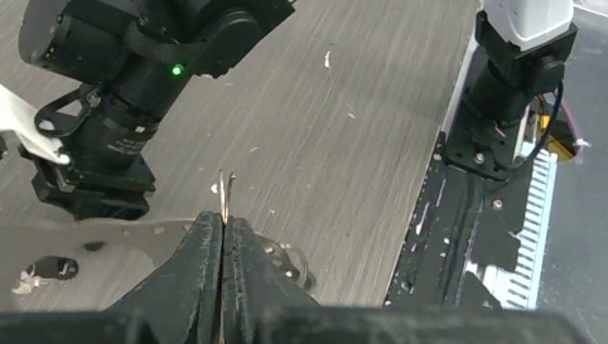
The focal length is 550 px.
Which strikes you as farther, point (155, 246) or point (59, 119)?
point (155, 246)

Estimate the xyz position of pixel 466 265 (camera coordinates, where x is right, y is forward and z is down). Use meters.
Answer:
(0.152, 0.551, 0.089)

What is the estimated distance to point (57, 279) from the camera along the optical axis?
0.466 meters

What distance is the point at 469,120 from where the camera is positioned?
64.5 cm

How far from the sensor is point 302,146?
598 millimetres

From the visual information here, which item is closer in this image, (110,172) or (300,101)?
(110,172)

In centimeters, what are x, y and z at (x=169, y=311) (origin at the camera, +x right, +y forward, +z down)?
(-2.0, 7.8, 2.0)

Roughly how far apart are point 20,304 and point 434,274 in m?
0.380

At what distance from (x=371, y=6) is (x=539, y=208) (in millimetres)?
336

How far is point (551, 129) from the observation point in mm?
666

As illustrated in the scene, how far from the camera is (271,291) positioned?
0.295 feet

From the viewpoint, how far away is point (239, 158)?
575 mm

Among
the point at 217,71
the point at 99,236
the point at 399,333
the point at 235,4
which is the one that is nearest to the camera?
the point at 399,333

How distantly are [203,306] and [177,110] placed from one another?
534 mm

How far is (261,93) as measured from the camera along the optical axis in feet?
2.065

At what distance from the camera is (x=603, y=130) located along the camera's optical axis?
685mm

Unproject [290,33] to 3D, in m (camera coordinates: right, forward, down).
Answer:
(-0.019, 0.695, -0.177)

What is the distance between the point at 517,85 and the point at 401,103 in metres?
0.124

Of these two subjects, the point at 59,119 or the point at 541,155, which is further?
the point at 541,155

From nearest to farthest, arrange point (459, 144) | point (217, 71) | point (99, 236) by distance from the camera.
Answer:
point (217, 71), point (99, 236), point (459, 144)

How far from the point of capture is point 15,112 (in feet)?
1.156

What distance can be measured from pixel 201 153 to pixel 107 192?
16.8cm

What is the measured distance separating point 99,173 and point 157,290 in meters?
0.327
